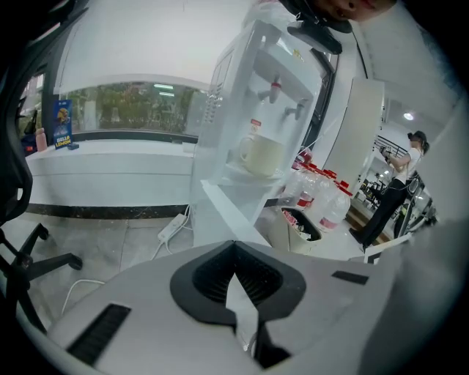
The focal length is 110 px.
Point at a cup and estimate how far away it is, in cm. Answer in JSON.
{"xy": [262, 157], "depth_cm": 24.9}
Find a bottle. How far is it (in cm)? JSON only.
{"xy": [335, 210], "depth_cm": 57.3}
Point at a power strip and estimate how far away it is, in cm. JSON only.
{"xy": [165, 234], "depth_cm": 47.9}
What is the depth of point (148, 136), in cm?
56.4
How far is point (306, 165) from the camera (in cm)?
73.7
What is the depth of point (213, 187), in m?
0.282
